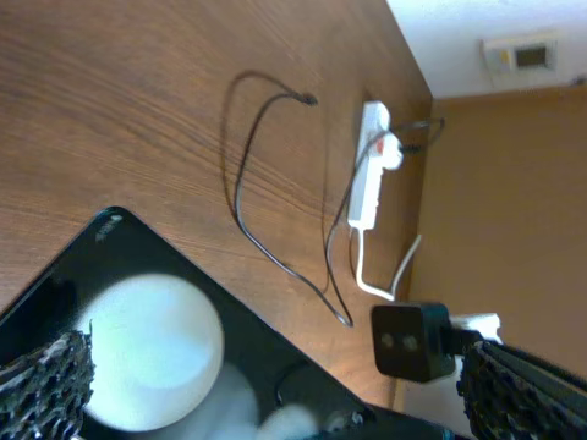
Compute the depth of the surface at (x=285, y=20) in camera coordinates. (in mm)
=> Around 454 millimetres.
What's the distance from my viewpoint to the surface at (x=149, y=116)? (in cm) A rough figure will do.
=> The depth is 31 centimetres.
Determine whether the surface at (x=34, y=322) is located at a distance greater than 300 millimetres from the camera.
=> Nope
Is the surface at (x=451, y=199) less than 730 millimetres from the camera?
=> Nope
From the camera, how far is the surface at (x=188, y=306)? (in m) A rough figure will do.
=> That's 0.16 metres.
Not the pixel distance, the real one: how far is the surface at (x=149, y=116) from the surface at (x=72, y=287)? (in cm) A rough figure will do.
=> approx 21 centimetres
